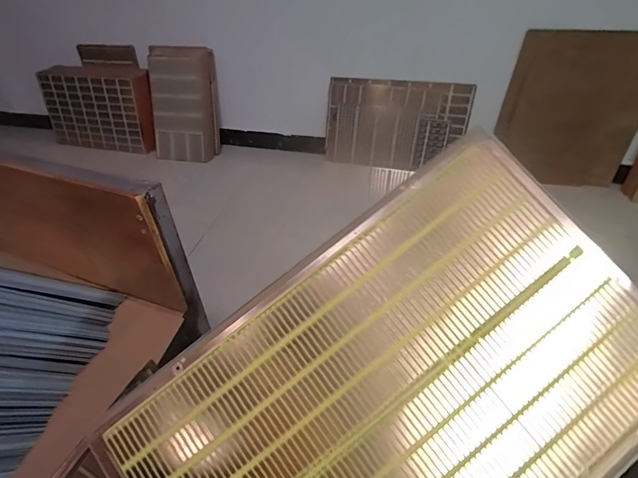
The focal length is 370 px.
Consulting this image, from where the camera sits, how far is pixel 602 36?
1.39 metres

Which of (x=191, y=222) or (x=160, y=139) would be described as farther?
(x=160, y=139)

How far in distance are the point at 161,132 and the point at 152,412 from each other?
1752 millimetres

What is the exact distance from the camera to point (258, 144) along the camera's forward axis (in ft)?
6.24

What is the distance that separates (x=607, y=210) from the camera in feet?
5.35

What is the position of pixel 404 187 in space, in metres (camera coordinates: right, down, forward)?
(0.070, -0.043, 0.314)

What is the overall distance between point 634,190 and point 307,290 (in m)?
1.80

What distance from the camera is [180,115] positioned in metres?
1.72

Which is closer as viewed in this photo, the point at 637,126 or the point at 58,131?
the point at 637,126

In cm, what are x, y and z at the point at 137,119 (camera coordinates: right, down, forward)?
(-88.8, -58.2, 172.9)

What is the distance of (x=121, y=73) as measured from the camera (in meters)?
1.65

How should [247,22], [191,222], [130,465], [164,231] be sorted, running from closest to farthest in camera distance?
1. [130,465]
2. [164,231]
3. [191,222]
4. [247,22]

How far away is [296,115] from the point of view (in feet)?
6.03

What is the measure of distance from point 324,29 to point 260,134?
1.839ft

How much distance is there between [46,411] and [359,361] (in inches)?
22.85

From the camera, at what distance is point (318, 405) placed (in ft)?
0.91

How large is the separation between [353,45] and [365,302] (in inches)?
66.75

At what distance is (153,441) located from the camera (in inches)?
10.69

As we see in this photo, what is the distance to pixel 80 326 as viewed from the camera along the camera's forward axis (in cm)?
60.7

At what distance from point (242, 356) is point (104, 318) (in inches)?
19.95

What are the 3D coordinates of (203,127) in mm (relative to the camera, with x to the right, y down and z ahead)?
(-566, -541, 1748)

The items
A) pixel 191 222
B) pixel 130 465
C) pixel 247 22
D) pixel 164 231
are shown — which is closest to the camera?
pixel 130 465
